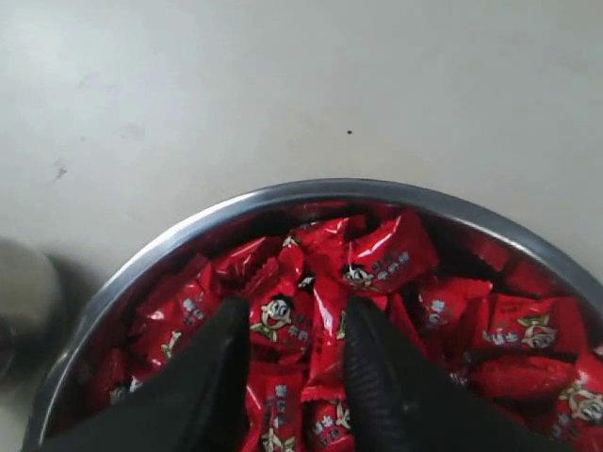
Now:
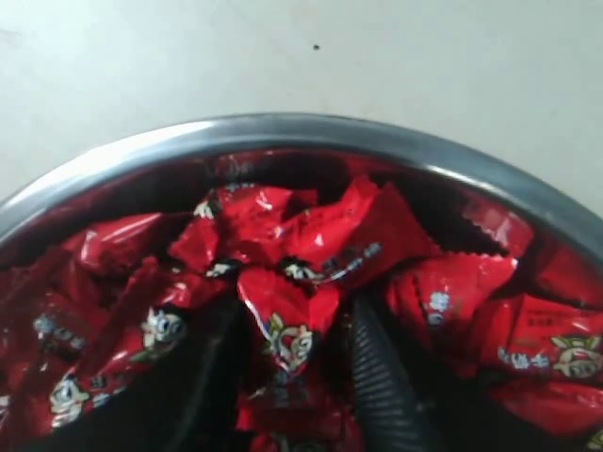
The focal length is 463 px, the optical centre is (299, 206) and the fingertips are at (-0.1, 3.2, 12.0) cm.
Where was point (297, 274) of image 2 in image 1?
[354, 276]
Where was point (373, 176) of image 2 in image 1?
[399, 213]
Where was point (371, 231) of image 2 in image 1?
[402, 243]
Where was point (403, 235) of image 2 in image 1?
[423, 249]
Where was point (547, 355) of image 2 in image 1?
[516, 332]
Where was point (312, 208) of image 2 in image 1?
[361, 233]
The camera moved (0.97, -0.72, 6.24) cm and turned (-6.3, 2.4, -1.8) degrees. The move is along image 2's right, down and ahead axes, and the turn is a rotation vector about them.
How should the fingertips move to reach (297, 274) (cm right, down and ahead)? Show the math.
In image 1: (354, 276)
Lens distortion: small
Corrected for the turn = (354, 276) rotated by (6.3, -2.4, 1.8) degrees = (333, 226)
Parallax in y = 226 − 274 = -48 px
Pixels from centre = 226 − 206 = 20 px
Depth = (focal length × move down − pixels from centre × move ahead) / parallax = (463 × (-0.72) − 20 × 6.24) / (-48) = (-333.36 − 124.8) / (-48) = -458.16 / (-48) = 9.5 cm
Right of the camera = (x − centre x) × depth / focal length = (297 − 299) × 9.5 / 463 = 0.0 cm
Down from the camera = (y − centre y) × depth / focal length = (274 − 206) × 9.5 / 463 = 1.4 cm
From the fingertips = (right, down, depth) − fingertips = (0.0, 1.4, 9.5) − (-0.1, 3.2, 12.0) = (0.1, -1.8, -2.5) cm
Between the fingers? no
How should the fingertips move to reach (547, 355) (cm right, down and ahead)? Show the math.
In image 1: (516, 332)
Lens distortion: small
Corrected for the turn = (516, 332) rotated by (6.3, -2.4, 1.8) degrees = (485, 283)
Parallax in y = 283 − 355 = -72 px
Pixels from centre = 283 − 206 = 77 px
Depth = (focal length × move down − pixels from centre × move ahead) / parallax = (463 × (-0.72) − 77 × 6.24) / (-72) = (-333.36 − 480.48) / (-72) = -813.84 / (-72) = 11.3 cm
Right of the camera = (x − centre x) × depth / focal length = (547 − 299) × 11.3 / 463 = 6.1 cm
Down from the camera = (y − centre y) × depth / focal length = (355 − 206) × 11.3 / 463 = 3.6 cm
From the fingertips = (right, down, depth) − fingertips = (6.1, 3.6, 11.3) − (-0.1, 3.2, 12.0) = (6.2, 0.4, -0.7) cm
Between the fingers? no
